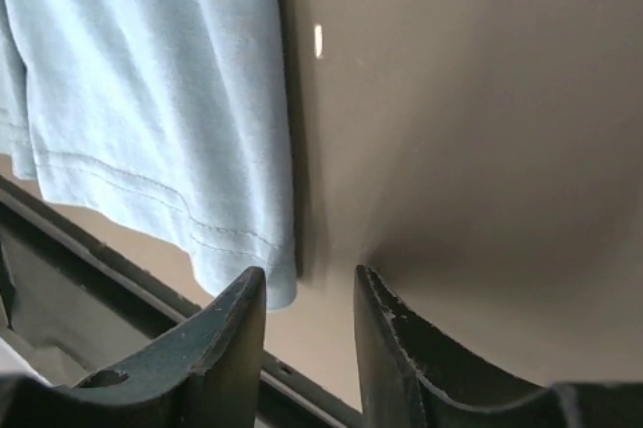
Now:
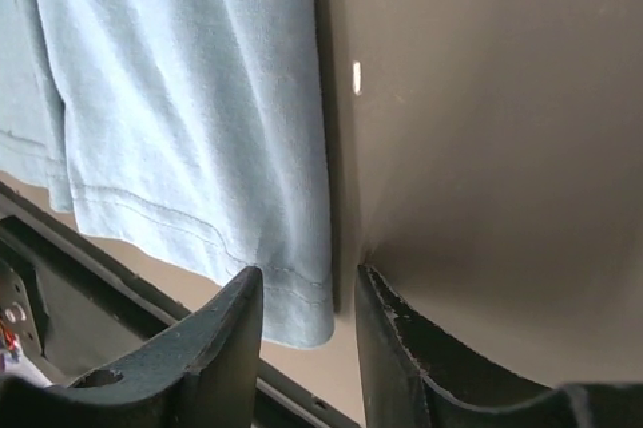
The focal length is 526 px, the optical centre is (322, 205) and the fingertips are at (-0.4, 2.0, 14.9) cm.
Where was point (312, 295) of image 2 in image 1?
[274, 258]
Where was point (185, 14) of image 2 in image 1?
out of view
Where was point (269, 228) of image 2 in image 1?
[232, 192]
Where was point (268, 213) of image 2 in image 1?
[231, 177]
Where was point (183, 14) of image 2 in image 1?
out of view
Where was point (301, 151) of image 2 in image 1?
[263, 114]
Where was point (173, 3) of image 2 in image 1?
out of view
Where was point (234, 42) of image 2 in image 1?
[196, 2]
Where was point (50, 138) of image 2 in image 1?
[11, 103]
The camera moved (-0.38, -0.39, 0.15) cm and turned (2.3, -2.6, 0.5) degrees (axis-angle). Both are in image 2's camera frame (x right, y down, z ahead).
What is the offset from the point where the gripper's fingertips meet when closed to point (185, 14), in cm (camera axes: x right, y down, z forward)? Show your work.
In image 1: out of view, so can't triangulate
Depth by eye ≈ 14.3 cm
Right of the camera = (x - centre x) × depth / focal length = (185 - 322) × 14.3 / 526 = -3.7 cm
Down from the camera = (y - centre y) × depth / focal length = (14 - 205) × 14.3 / 526 = -5.2 cm
From the fingertips = (right, down, depth) - fingertips = (-3.7, -5.2, 14.3) - (-0.4, 2.0, 14.9) = (-3.3, -7.2, -0.6) cm
If I closed now, would that point be between the fingertips? no
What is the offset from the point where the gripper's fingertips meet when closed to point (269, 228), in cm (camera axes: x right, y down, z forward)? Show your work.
In image 1: (232, 192)
Lens distortion: small
Without the rotation = (232, 192) rotated by (-2.3, 2.6, -0.5) degrees = (256, 214)
Parallax in y = 214 - 228 = -14 px
Pixels from centre = 214 - 205 = 9 px
Depth = (focal length × move down - pixels from centre × move ahead) / parallax = (526 × (-0.39) - 9 × 0.15) / (-14) = (-205.14 - 1.35) / (-14) = -206.49 / (-14) = 14.7 cm
Right of the camera = (x - centre x) × depth / focal length = (269 - 322) × 14.7 / 526 = -1.5 cm
Down from the camera = (y - centre y) × depth / focal length = (228 - 205) × 14.7 / 526 = 0.6 cm
From the fingertips = (right, down, depth) - fingertips = (-1.5, 0.6, 14.7) - (-0.4, 2.0, 14.9) = (-1.1, -1.4, -0.2) cm
If I closed now, would that point be between the fingertips? maybe
